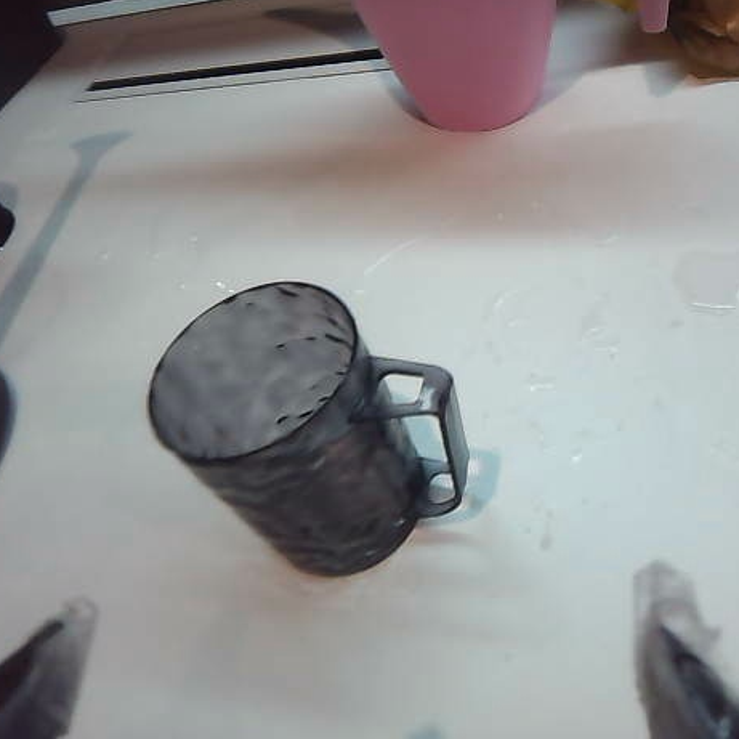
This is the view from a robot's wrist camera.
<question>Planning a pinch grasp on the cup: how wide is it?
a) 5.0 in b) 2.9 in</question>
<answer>b)</answer>
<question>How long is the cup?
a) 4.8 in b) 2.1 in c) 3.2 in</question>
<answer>a)</answer>
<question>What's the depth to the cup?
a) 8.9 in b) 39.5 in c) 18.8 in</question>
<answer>a)</answer>
